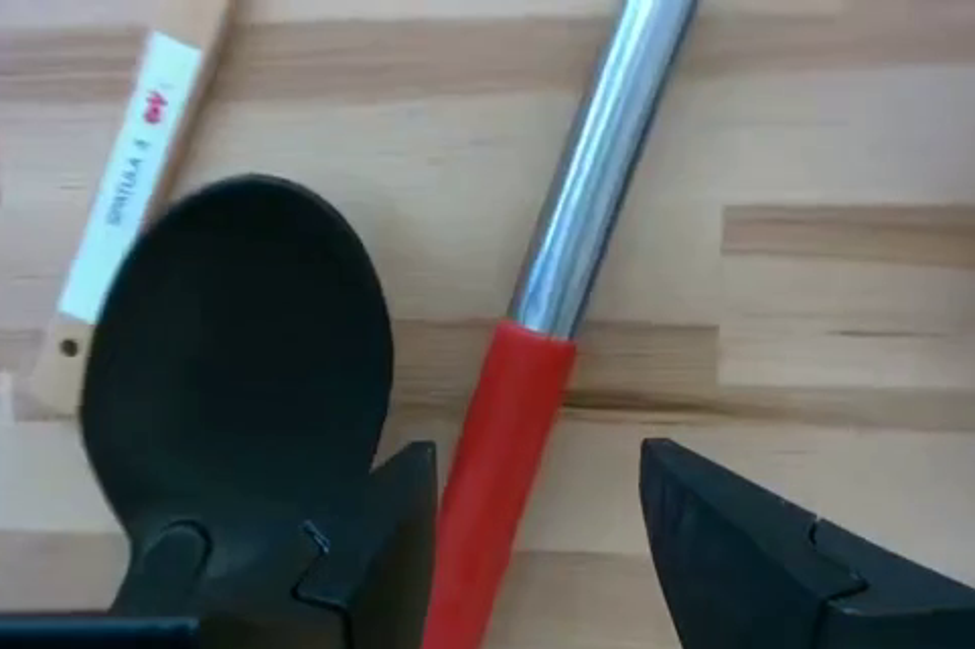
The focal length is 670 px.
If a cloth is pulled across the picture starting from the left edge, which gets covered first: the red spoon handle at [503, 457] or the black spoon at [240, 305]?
The black spoon.
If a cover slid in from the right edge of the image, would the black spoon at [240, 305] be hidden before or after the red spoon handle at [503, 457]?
After.
